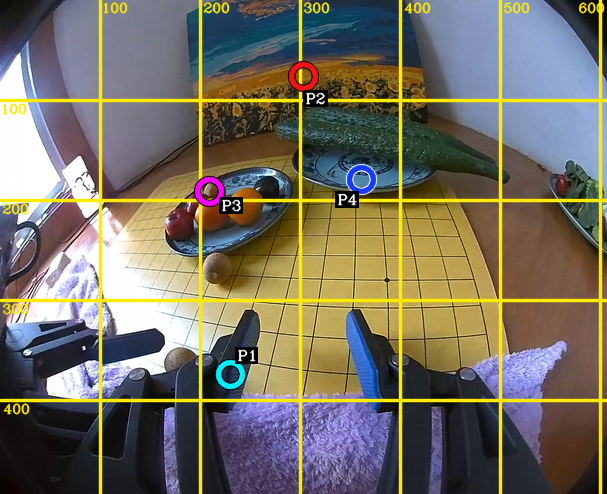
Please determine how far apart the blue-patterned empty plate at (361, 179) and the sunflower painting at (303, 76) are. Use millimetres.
That's roughly 300 millimeters.

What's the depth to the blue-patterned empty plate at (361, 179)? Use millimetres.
Around 239 millimeters.

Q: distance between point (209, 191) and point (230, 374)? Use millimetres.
Approximately 222 millimeters.

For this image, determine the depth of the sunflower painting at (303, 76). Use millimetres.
I'd estimate 358 millimeters.

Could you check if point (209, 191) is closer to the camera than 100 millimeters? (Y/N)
N

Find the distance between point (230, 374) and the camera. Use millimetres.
The camera is 72 millimeters from point (230, 374).

